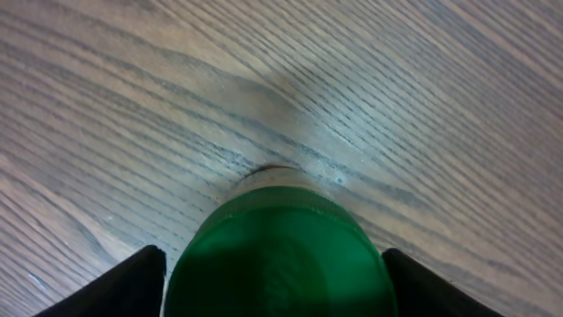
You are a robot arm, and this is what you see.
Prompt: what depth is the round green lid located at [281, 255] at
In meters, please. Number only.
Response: 0.075

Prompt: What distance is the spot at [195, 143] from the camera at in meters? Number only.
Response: 0.159

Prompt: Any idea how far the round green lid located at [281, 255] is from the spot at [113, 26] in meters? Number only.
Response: 0.156

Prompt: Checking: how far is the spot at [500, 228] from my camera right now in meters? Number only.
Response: 0.162

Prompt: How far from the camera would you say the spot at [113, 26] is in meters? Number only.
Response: 0.155

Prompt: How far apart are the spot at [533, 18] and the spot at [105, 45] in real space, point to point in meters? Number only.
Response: 0.235

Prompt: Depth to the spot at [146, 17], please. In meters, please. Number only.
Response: 0.155

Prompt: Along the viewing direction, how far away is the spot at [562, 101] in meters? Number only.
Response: 0.158

